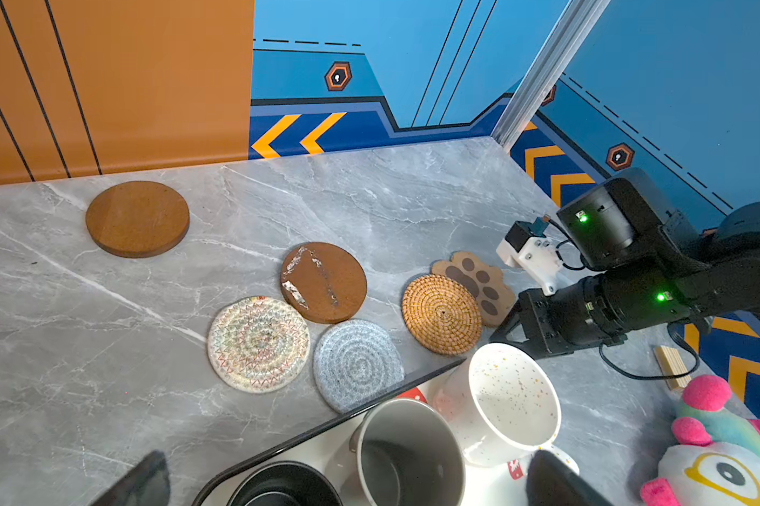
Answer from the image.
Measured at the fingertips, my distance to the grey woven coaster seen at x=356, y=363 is 31.7 centimetres.
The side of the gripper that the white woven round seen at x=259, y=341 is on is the left.
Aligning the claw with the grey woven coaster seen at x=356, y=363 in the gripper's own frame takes 1.2 centimetres to the right and 18.6 centimetres down.
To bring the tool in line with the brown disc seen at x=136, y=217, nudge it left.
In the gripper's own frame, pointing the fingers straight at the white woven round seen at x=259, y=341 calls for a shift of 9.3 centimetres to the left and 15.5 centimetres down.
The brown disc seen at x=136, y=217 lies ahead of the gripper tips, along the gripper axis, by 35.3 centimetres.
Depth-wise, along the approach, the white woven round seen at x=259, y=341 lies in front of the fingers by 25.6 centimetres.
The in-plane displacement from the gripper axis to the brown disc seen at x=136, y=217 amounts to 24.7 centimetres to the left and 5.7 centimetres down.
